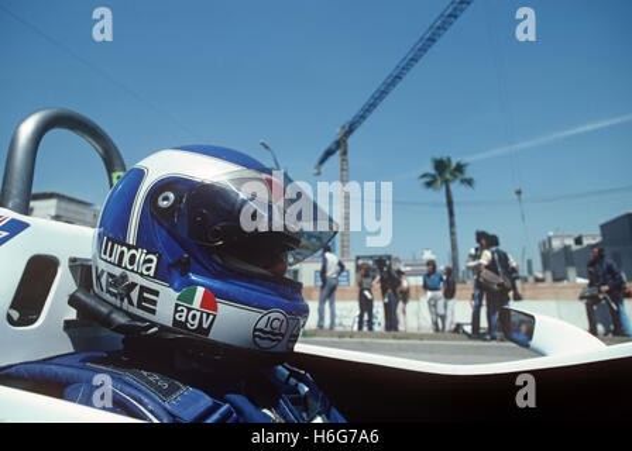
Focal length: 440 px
Please work out how wide the blue and white helmet at column 206, row 247 is. Use millimeters. Reply in plain English.
Answer:
That'd be about 282 millimetres.
Please report the distance between the lens and the helmet visor. Use millimeters. Reply in plain English.
Answer:
I'd say 657 millimetres.
Give the depth of the blue and white helmet at column 206, row 247 relative to the camera. Use millimeters. Reply in plain English.
Answer:
The camera is 650 millimetres from the blue and white helmet at column 206, row 247.
